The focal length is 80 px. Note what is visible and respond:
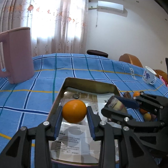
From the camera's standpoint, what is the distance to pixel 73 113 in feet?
0.313

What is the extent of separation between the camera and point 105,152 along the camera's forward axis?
41 mm

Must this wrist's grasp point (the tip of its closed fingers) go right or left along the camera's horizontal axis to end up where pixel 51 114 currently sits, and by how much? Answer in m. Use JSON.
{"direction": "left", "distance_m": 0.038}

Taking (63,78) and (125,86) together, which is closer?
(63,78)

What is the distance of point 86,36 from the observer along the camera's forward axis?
211.6cm

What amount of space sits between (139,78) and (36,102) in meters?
0.576

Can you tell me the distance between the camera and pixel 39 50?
0.955 meters

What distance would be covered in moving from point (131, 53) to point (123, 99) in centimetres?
264.4

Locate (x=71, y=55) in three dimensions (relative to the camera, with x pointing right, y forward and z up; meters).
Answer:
(-0.065, 0.388, 0.148)

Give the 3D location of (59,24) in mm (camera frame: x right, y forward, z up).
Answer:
(-367, 989, 994)

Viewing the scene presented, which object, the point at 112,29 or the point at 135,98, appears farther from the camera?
the point at 112,29

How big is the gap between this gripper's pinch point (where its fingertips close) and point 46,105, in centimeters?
8.9

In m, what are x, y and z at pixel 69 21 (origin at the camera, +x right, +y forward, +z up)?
(-0.249, 1.244, 1.312)

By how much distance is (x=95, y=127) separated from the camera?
7.2 centimetres

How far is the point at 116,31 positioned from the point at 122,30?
0.691 ft

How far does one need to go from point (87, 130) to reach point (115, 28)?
8.823 feet

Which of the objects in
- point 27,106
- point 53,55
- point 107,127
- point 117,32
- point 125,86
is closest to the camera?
point 107,127

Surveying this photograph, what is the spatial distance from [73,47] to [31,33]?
131.2cm

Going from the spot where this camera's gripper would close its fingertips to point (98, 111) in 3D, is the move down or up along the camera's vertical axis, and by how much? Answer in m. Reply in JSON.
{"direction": "down", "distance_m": 0.027}

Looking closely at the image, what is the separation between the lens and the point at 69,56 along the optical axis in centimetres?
38.0

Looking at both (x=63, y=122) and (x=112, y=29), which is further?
(x=112, y=29)

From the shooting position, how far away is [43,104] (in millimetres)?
174

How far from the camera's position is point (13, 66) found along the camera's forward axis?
7.54 inches

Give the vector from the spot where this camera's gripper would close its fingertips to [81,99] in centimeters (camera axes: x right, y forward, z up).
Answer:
(0.8, 8.7, 0.0)

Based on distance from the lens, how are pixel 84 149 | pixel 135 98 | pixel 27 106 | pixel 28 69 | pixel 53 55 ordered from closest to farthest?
pixel 84 149, pixel 135 98, pixel 27 106, pixel 28 69, pixel 53 55

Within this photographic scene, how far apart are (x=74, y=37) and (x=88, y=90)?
1926 mm

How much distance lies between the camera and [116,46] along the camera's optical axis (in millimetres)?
2144
